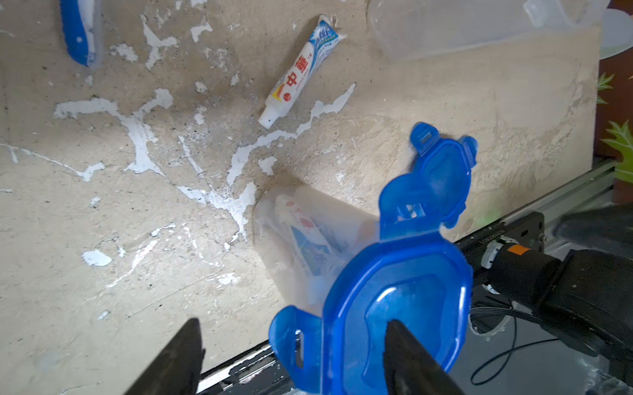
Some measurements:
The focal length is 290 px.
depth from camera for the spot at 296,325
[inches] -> 4.9 inches
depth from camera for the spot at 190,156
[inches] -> 8.4 inches
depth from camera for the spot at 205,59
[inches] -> 7.9 inches
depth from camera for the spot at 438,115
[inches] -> 12.5 inches
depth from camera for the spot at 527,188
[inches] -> 16.6 inches
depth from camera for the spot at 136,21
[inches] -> 7.0 inches
